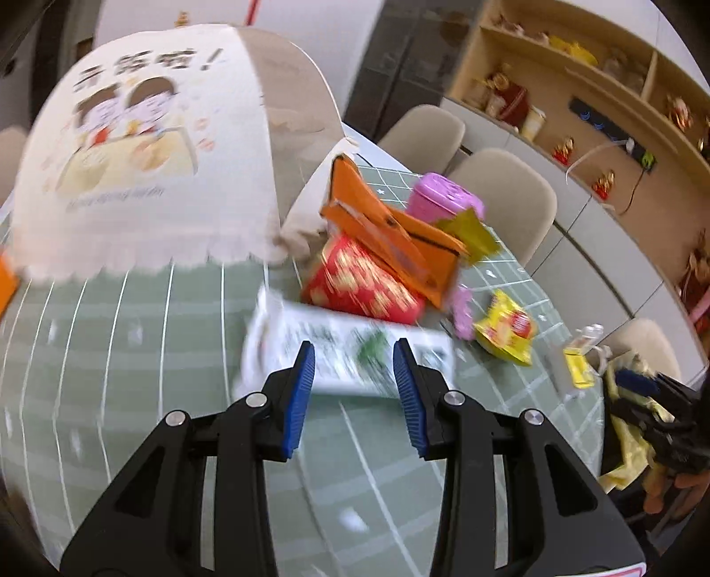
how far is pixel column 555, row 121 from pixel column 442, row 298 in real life ~1.323 m
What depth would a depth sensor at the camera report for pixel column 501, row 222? ~0.799 m
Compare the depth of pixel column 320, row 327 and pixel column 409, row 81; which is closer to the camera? pixel column 320, row 327
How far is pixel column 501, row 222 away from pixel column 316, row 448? ~0.886 m
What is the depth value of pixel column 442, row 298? ~0.211 m
